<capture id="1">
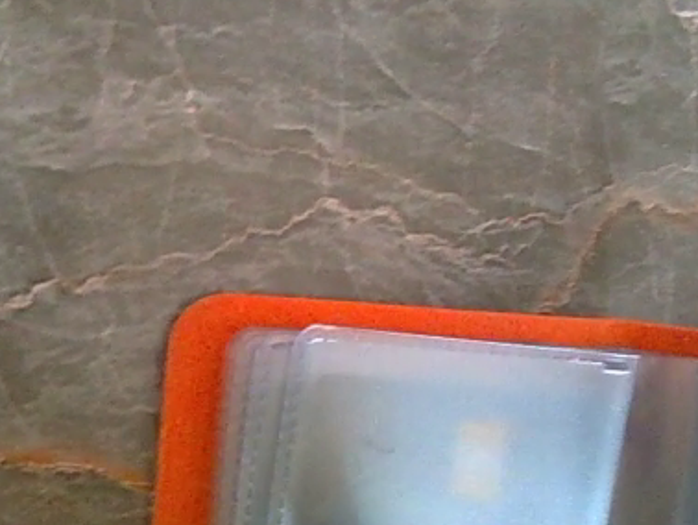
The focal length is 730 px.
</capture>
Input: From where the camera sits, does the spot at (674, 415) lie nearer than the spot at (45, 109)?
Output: No
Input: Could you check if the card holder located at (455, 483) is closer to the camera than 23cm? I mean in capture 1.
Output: Yes
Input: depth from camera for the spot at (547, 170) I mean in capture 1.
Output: Approx. 12.0cm
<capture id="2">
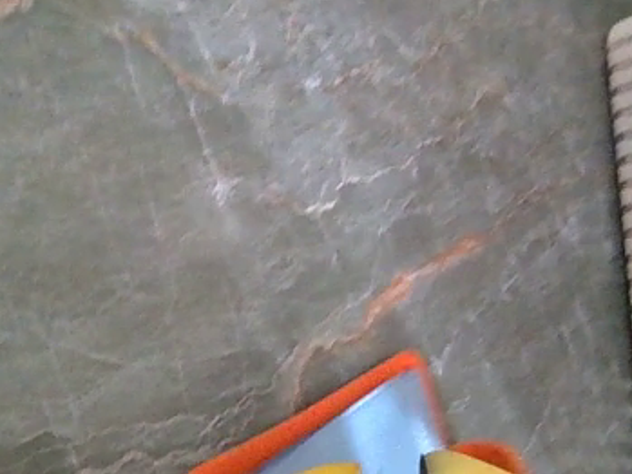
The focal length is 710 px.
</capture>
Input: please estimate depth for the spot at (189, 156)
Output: Approx. 15.1cm
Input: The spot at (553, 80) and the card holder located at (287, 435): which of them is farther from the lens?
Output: The spot at (553, 80)
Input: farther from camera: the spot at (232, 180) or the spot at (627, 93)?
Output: The spot at (627, 93)
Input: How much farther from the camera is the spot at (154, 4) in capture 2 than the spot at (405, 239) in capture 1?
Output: 4.4cm
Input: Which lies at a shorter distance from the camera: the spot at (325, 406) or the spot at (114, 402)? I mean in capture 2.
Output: The spot at (114, 402)
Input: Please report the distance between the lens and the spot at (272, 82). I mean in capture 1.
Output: Approx. 9.6cm
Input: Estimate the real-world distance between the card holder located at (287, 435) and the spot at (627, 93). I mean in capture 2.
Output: Approx. 20.1cm
